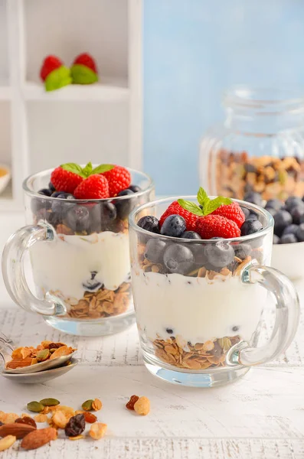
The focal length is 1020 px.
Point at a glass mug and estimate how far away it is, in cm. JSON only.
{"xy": [207, 301], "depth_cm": 56.6}
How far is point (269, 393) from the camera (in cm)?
58.9
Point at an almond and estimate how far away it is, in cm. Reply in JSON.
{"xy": [39, 437], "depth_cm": 53.8}
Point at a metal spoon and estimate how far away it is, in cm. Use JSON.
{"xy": [40, 366], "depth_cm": 58.3}
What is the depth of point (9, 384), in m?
0.59
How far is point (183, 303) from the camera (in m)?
0.57
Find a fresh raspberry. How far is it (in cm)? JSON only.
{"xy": [217, 227], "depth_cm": 56.8}
